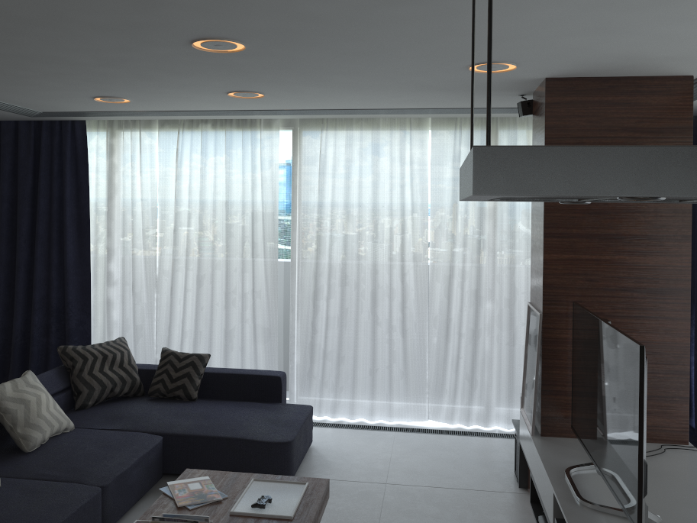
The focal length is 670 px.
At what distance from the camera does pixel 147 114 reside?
5.46 m

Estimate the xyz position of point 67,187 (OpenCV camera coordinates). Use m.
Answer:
(-2.51, -0.66, 5.95)

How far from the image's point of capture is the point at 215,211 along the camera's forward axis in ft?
19.3

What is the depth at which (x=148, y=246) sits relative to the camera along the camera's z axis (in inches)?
236

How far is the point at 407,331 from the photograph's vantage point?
5684 mm

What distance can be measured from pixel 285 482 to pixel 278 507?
0.96 ft

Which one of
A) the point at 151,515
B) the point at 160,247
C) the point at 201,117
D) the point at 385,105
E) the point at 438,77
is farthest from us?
the point at 160,247

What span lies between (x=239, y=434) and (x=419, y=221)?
7.48 feet

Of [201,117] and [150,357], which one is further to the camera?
[150,357]

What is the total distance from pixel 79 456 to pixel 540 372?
273 cm

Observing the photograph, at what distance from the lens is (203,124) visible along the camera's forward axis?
229 inches

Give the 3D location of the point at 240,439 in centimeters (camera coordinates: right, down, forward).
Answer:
(-70, 114, 444)

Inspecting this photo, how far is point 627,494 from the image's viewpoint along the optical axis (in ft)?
9.05

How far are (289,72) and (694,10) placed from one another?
6.72 feet

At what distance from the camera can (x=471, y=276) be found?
18.5 feet

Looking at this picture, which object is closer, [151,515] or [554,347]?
[151,515]

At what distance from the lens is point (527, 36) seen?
9.52 ft

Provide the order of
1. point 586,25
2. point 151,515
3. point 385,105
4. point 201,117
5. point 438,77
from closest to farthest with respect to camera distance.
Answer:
point 586,25, point 151,515, point 438,77, point 385,105, point 201,117

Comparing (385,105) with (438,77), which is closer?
(438,77)

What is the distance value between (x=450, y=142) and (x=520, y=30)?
9.08ft

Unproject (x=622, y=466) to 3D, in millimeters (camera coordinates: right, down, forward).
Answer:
(1108, 824, 2821)

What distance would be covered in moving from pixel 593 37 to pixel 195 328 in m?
4.20

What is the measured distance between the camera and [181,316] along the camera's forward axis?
6030mm
